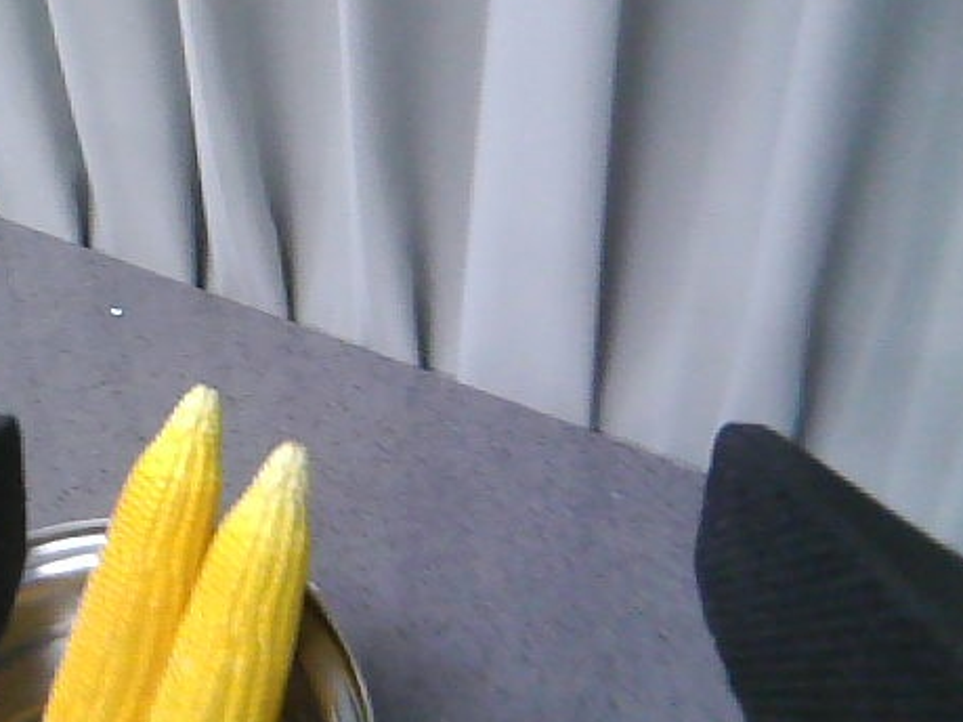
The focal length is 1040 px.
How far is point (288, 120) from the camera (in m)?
0.734
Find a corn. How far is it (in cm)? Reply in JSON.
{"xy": [143, 582], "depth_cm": 42.4}
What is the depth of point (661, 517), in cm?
64.4
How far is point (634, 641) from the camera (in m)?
0.570
